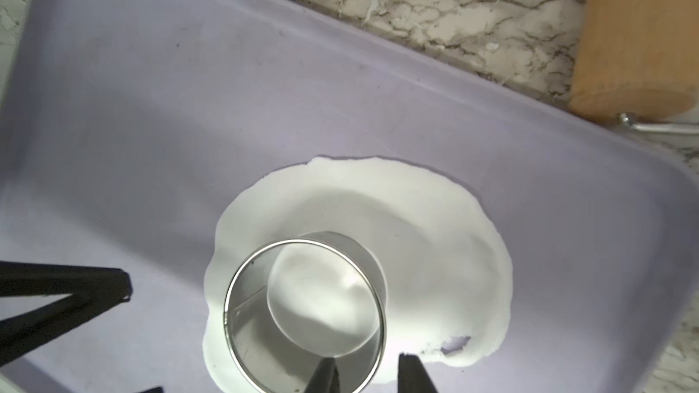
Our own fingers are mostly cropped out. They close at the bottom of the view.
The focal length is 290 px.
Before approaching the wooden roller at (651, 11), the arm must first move 10.5 cm to the right and 10.2 cm up.
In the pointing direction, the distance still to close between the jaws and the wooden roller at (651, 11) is 6.4 cm.
